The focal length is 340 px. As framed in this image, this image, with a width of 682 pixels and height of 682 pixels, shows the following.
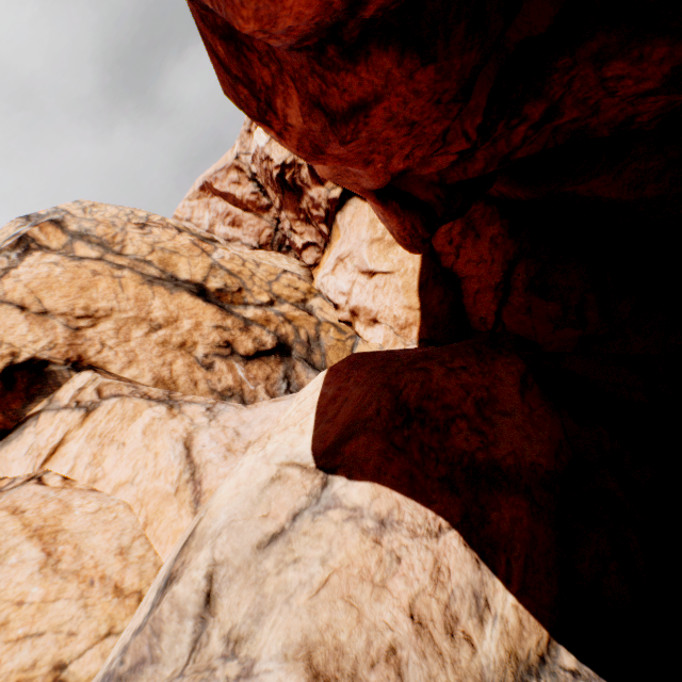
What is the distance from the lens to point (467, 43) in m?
3.12

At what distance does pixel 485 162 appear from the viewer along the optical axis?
23.3ft

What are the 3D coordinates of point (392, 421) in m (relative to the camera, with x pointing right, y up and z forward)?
(0.54, -0.84, 3.57)

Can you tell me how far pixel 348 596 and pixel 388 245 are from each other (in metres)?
19.1

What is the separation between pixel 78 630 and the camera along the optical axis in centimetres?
599

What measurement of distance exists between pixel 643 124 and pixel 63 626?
12541 millimetres

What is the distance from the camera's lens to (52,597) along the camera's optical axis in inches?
249

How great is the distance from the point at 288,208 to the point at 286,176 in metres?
2.74

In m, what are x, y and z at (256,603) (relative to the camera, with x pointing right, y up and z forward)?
(-0.69, -2.15, 2.79)

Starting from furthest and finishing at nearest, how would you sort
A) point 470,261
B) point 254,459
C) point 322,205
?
point 322,205
point 470,261
point 254,459

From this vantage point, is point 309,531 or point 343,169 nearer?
point 309,531

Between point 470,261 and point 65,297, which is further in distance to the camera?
point 470,261

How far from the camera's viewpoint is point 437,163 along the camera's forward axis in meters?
7.45

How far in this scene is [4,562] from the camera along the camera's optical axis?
6672mm

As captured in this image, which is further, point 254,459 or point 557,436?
point 557,436

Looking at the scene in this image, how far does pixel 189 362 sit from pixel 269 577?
14.0m

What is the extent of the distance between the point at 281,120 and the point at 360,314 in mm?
16566

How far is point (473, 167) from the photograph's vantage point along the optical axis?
24.3 feet

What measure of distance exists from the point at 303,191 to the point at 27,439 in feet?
64.1

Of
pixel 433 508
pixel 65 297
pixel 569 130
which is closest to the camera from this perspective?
pixel 433 508

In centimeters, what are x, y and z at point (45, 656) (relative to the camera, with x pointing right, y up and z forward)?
(-487, -520, 561)

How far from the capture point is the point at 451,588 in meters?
3.08

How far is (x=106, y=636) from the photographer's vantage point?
5.99m
